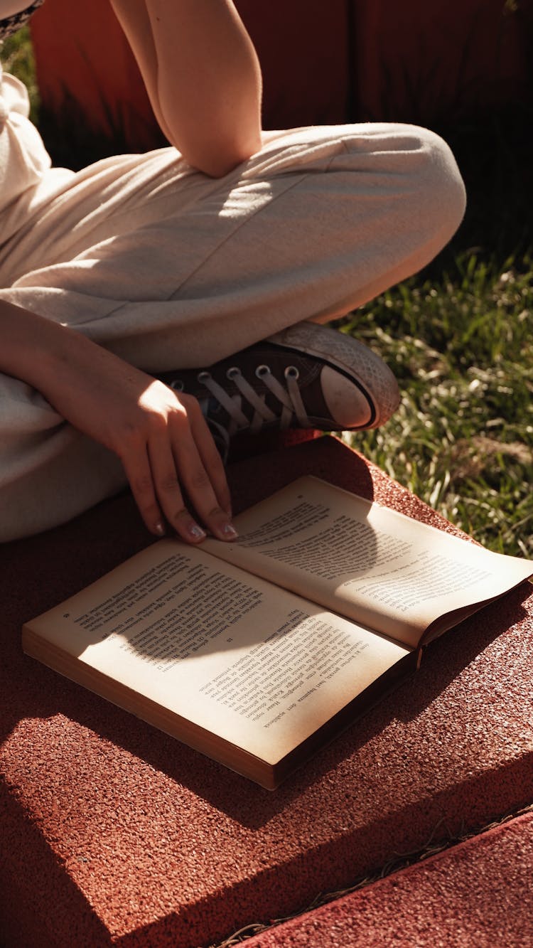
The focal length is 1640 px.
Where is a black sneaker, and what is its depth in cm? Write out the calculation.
Location: (294, 385)
Opposite edges: (165, 383), (395, 379)
Size in the image = sqrt((395 - 165)^2 + (383 - 379)^2) = 230 px
Actual size ≈ 15.5 cm
Depth = focal length * actual size / size in the image = 1640 * 15.5 / 230 = 110.5 cm
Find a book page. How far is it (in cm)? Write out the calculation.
Location: (215, 648)
Opposite edges: (33, 620), (374, 680)
Size in the image = sqrt((374 - 33)^2 + (680 - 620)^2) = 346 px
Actual size ≈ 19.5 cm
Depth = focal length * actual size / size in the image = 1640 * 19.5 / 346 = 92.4 cm
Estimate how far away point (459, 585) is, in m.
0.964
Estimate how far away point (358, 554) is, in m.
0.999
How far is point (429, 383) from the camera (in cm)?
137.4
